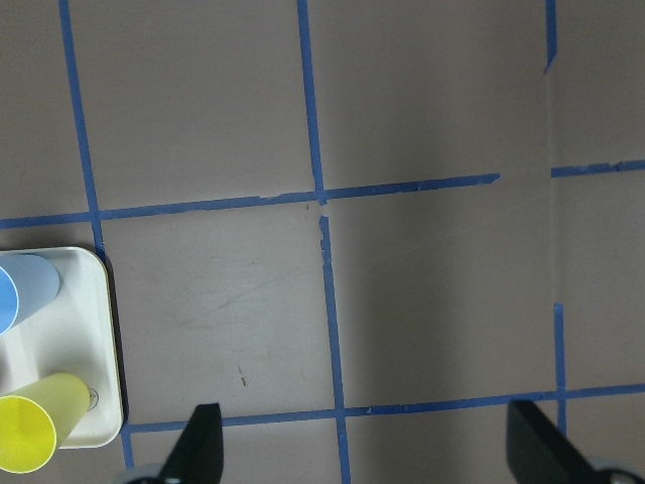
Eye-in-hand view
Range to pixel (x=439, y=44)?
464 mm
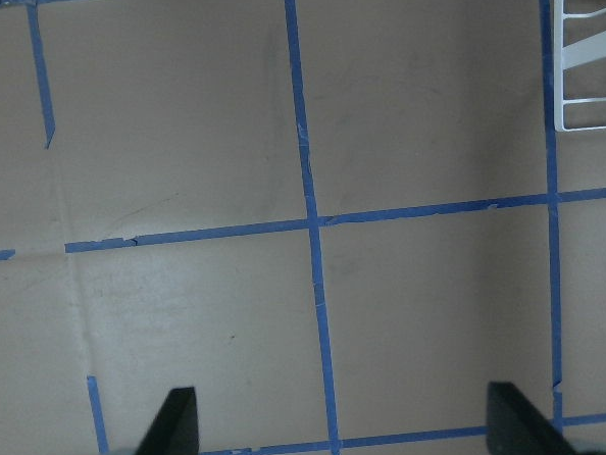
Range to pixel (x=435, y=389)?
497 mm
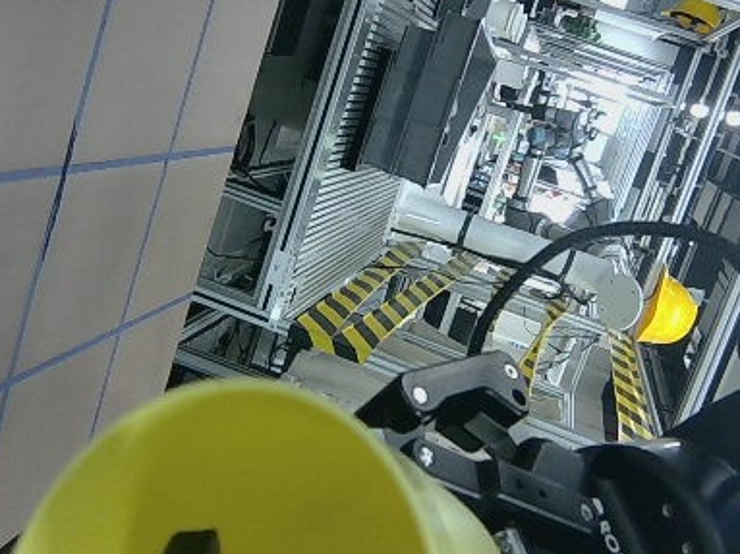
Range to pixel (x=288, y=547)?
164 mm
